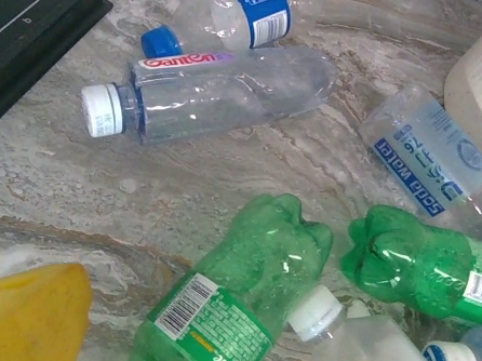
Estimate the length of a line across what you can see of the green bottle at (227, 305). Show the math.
Physical size ≈ 5.6 cm
Opposite edges: (190, 272), (272, 345)
Size in pixels = √((272 − 190)² + (345 − 272)²) = 110 px
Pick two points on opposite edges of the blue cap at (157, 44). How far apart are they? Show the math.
Physical size ≈ 2.7 cm
Opposite edges: (142, 50), (176, 38)
Size in pixels = √((176 − 142)² + (50 − 38)²) = 36 px
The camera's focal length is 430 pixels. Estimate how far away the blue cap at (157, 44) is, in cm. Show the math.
Distance = focal length × physical size ÷ size in pixels = 430 × 2.7 ÷ 36 = 32.2 cm
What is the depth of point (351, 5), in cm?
47.1
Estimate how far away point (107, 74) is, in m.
0.310
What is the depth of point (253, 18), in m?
0.324
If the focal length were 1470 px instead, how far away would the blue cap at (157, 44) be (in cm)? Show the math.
Distance = focal length × physical size ÷ size in pixels = 1470 × 2.7 ÷ 36 = 110.3 cm
